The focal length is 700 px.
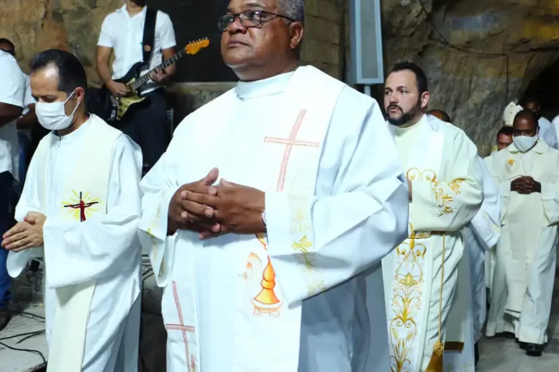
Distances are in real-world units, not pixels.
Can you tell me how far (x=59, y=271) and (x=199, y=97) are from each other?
4721 mm

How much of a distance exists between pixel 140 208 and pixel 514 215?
392 centimetres

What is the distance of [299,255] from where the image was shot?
7.06ft

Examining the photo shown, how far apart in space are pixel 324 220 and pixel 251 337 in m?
0.46

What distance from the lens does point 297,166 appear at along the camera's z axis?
2291 mm

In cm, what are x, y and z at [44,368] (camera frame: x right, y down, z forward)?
(-134, 104, 400)

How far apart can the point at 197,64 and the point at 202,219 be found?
19.3 feet

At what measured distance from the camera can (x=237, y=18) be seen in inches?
93.8

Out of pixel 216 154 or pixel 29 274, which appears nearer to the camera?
pixel 216 154

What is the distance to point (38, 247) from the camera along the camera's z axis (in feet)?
11.2

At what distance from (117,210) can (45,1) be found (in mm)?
5914

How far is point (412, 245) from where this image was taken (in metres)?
4.08

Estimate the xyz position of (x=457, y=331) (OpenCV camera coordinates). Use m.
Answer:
(1.16, 0.95, 4.63)

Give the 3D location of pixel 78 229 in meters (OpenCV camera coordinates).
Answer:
(-0.90, 0.20, 3.15)

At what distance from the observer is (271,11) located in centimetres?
238

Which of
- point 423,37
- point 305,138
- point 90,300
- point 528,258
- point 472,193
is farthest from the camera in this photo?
point 423,37

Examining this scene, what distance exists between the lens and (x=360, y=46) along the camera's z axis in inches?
412

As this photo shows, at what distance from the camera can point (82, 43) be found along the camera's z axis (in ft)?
26.9

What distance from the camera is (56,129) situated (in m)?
3.41

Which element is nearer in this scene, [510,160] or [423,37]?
[510,160]

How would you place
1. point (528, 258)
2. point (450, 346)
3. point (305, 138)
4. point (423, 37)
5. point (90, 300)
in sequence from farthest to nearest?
point (423, 37), point (528, 258), point (450, 346), point (90, 300), point (305, 138)

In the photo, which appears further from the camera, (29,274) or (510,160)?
(510,160)

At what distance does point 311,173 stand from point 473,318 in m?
3.30
